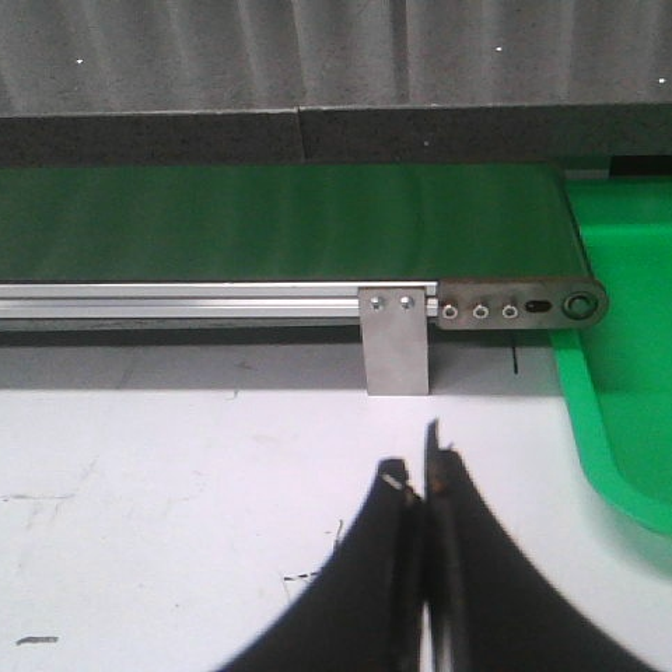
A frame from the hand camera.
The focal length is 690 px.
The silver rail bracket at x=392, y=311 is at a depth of 34 cm.
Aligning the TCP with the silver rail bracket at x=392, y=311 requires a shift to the left.
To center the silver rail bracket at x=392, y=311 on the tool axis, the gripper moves 1 cm to the left and 4 cm down.
